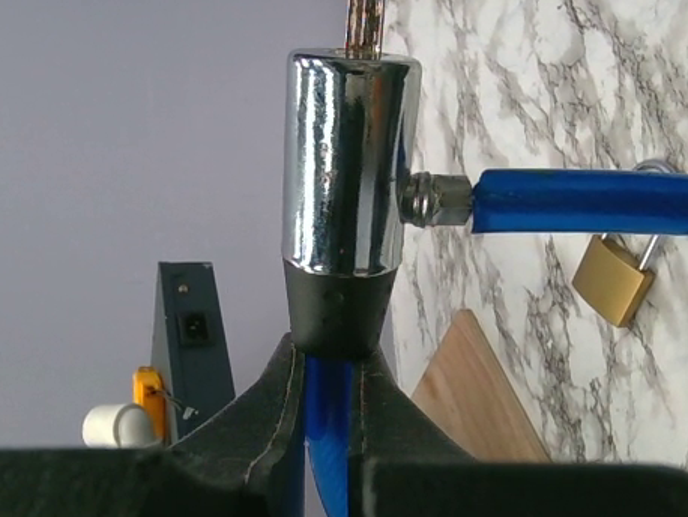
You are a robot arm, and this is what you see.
What's the range from the camera to the spot at pixel [403, 441]? (in m) A rough figure will do.
Answer:
0.08
i need the depth for the spot at pixel [281, 286]
(in m) A rough figure will do.
Answer:
0.77
camera to the spot at pixel [51, 113] longer than camera to the spot at pixel [556, 130]? Write 1 for yes and 0 for no.
Answer:
1
Can you measure the spot at pixel [556, 130] to the spot at pixel [403, 441]? (in m) A rough figure will do.
Answer:
0.46
How far is the spot at pixel [639, 344] from where the picture was taken? (in m) A rough figure will do.
Answer:
0.41
Report the depth value at the spot at pixel [21, 166]. (in m) A rough figure will do.
Answer:
0.69
camera to the spot at pixel [107, 53] distance pls
(in m) A rough figure will do.
Answer:
0.76
what's the real distance the spot at pixel [639, 344] to the spot at pixel [51, 113]
(in m) A rough figure will do.
Answer:
0.68
